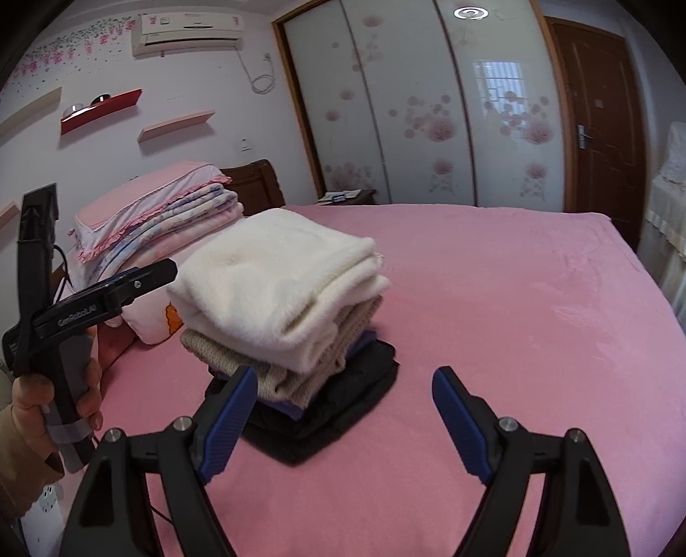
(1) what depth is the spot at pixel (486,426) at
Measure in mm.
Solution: 74 millimetres.
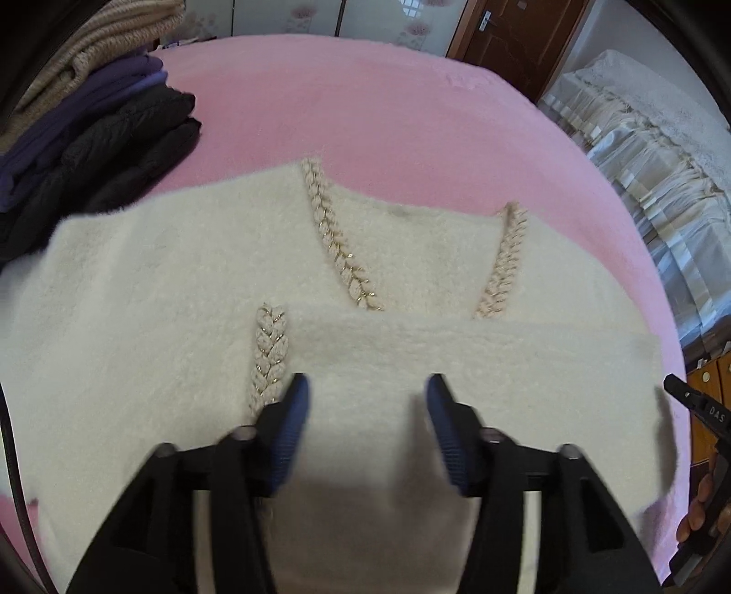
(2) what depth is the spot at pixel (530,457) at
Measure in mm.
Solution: 69 millimetres.
